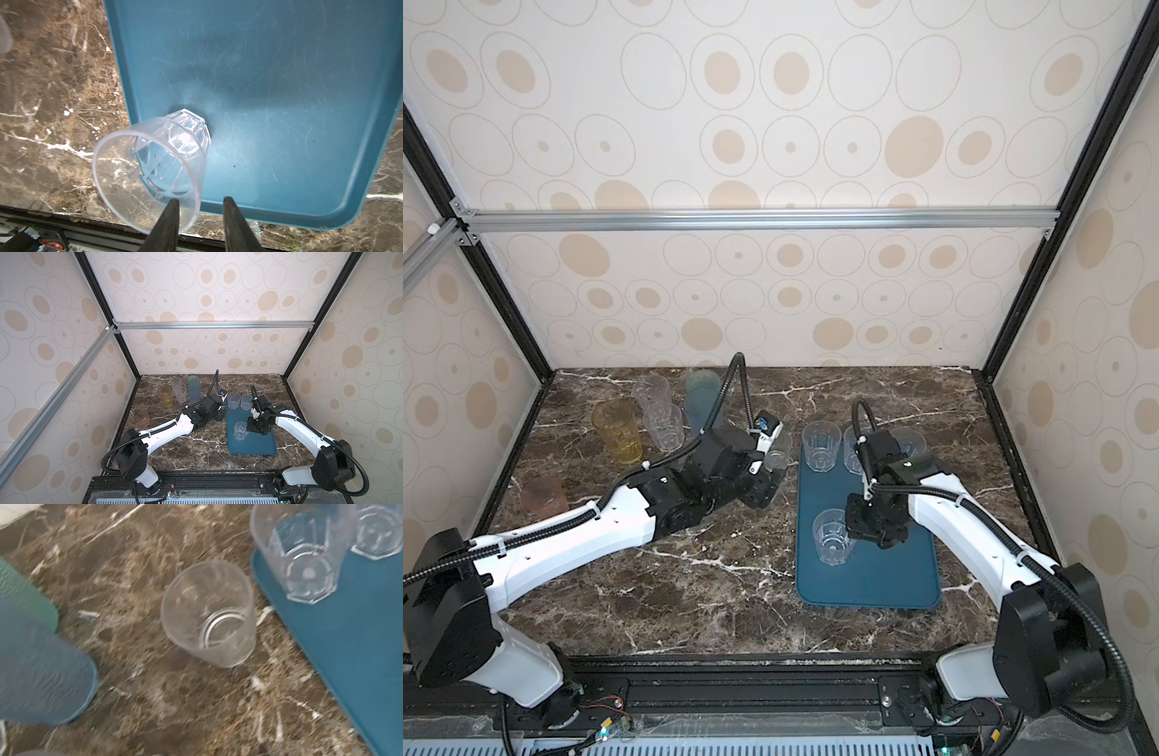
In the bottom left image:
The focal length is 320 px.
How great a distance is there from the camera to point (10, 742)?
1.210 feet

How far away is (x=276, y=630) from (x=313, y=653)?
43mm

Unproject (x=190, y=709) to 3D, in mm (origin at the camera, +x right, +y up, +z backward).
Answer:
(-6, -66, -318)

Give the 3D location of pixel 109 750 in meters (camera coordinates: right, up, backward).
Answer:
(-0.076, -0.098, -0.330)

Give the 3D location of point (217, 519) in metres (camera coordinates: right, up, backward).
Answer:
(0.021, 0.126, -0.387)

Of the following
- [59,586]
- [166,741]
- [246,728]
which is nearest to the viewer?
[246,728]

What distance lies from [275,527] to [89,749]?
0.25 meters

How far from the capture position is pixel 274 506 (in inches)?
10.79

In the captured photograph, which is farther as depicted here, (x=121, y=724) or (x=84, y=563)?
(x=84, y=563)

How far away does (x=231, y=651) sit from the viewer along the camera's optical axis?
11.35 inches

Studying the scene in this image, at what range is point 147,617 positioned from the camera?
0.37 metres

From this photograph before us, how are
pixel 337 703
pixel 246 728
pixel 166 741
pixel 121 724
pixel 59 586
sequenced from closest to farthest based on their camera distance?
pixel 337 703
pixel 246 728
pixel 166 741
pixel 121 724
pixel 59 586

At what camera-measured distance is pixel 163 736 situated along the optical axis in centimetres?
31.8

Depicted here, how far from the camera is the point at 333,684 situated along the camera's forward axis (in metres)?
0.28

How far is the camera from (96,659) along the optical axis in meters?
0.37

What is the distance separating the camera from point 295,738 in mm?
278

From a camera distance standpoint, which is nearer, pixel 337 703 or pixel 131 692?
pixel 337 703

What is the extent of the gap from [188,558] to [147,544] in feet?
0.19

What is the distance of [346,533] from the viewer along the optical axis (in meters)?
0.23

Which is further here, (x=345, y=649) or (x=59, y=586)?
(x=59, y=586)

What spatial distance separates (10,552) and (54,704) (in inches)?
9.37

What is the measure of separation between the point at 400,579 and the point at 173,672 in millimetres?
239

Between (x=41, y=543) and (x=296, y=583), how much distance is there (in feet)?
1.09
